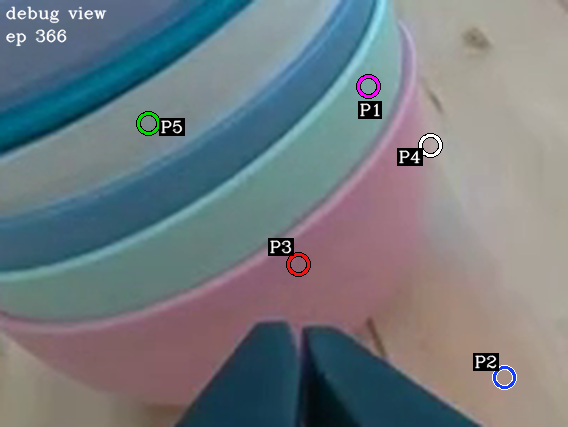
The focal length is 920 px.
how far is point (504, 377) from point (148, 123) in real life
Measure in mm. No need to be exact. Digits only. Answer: 126
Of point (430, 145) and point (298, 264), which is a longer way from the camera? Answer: point (430, 145)
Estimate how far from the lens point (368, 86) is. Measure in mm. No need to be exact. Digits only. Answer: 212
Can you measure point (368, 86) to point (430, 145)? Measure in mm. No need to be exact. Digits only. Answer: 131
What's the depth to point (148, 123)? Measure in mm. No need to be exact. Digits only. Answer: 181
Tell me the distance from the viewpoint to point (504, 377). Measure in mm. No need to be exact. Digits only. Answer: 250
